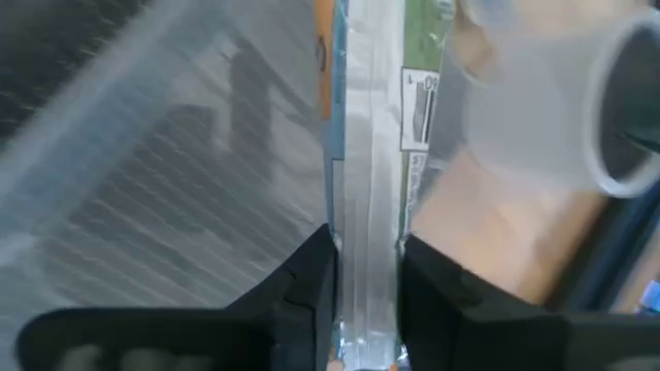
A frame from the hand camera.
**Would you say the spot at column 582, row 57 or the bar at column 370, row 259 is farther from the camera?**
The spot at column 582, row 57

